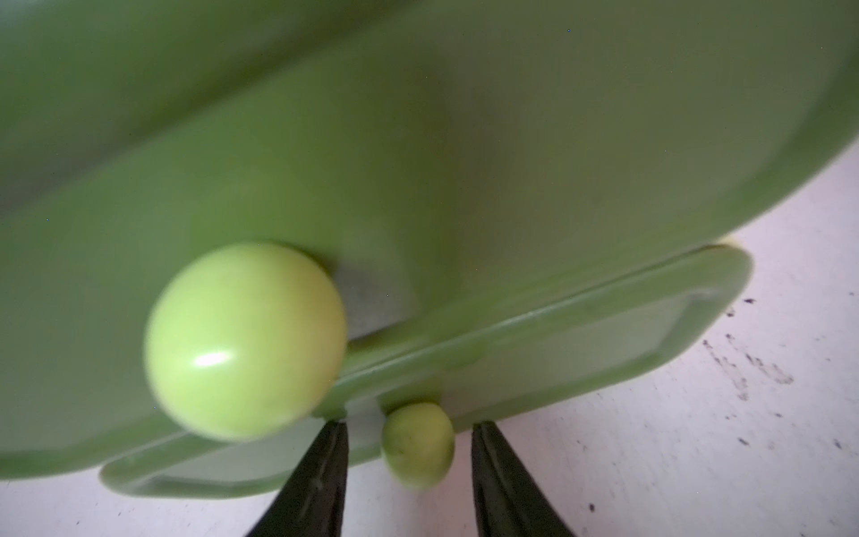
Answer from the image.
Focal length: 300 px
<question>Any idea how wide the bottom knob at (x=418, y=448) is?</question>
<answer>0.9 in</answer>
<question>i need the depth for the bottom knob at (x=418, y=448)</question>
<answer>3.5 in</answer>
